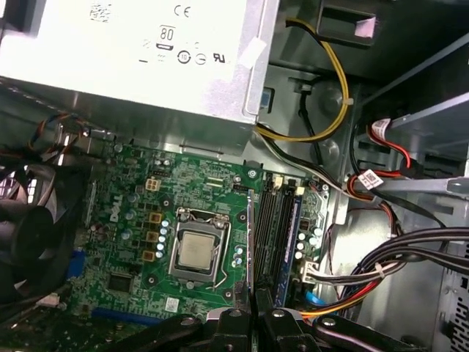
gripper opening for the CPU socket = 49 mm
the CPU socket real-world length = 70 mm
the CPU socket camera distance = 276 mm
